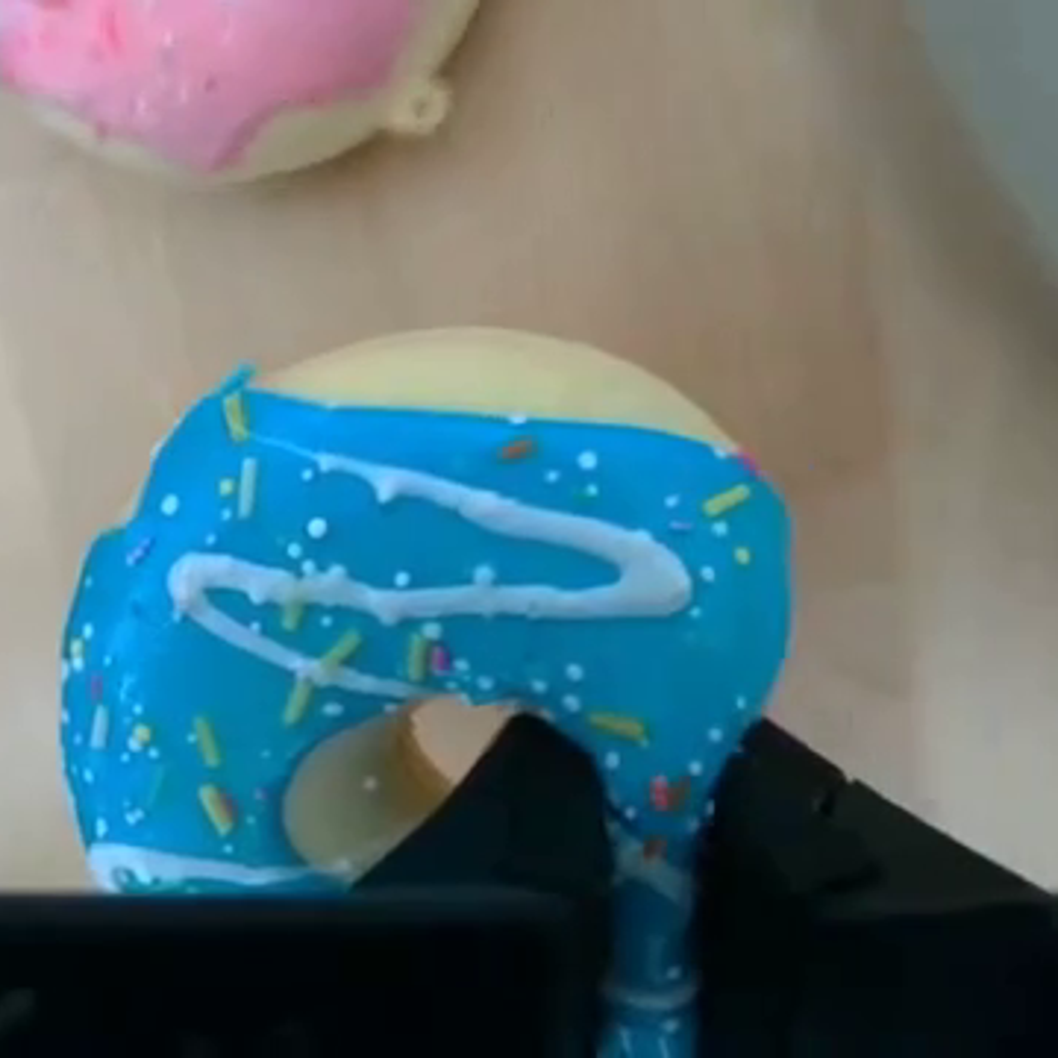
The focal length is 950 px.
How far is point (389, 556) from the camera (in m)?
0.078
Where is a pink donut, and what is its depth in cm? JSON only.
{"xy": [177, 74], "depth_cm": 11.4}
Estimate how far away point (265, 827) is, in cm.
8.5
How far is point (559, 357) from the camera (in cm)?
8.2
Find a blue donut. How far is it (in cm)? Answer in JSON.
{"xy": [365, 559], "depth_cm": 7.8}
